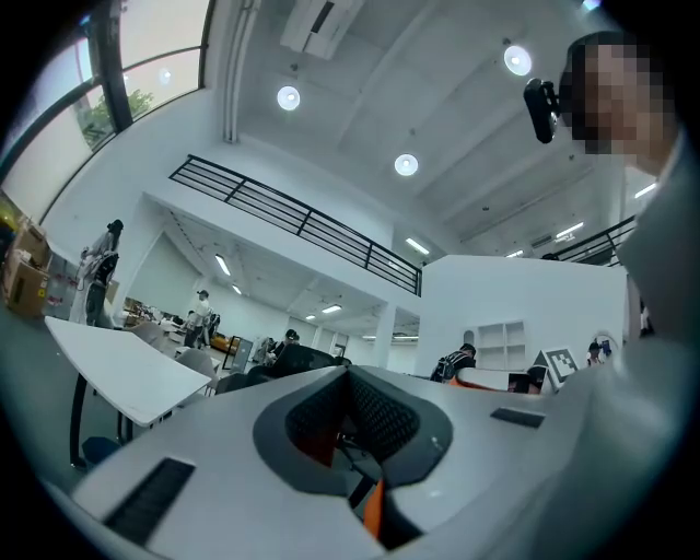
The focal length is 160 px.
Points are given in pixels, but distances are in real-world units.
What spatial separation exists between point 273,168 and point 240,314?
5442 millimetres

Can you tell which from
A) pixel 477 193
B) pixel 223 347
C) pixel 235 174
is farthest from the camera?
pixel 223 347

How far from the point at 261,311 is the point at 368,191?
19.271 feet

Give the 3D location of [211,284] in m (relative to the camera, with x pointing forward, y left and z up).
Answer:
(5.615, 5.550, -0.251)

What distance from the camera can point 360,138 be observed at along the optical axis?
3.60 metres

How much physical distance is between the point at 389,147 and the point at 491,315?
452.4 centimetres

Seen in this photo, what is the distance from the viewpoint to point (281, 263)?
3159mm

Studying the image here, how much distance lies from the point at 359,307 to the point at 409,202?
357.1 cm

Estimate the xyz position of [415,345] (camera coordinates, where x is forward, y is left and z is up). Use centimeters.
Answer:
(548.4, -242.1, -239.7)

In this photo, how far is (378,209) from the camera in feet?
13.90

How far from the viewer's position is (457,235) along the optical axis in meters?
5.68

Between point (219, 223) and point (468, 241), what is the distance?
24.754ft

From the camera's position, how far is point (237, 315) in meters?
5.81

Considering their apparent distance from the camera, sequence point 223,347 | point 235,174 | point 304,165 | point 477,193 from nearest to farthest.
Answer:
point 235,174 → point 304,165 → point 477,193 → point 223,347

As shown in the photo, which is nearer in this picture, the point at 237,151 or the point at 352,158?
the point at 237,151

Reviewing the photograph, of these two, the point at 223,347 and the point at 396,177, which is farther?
the point at 223,347

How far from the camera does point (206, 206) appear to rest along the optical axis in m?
2.13

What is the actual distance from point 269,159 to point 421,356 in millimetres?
5486

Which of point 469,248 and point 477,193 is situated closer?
point 477,193

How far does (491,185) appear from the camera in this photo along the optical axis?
11.865 feet

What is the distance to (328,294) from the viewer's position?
159.98 inches

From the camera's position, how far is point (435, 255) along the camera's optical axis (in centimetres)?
529.1

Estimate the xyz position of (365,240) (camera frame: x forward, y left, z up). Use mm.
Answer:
(3599, -398, 863)
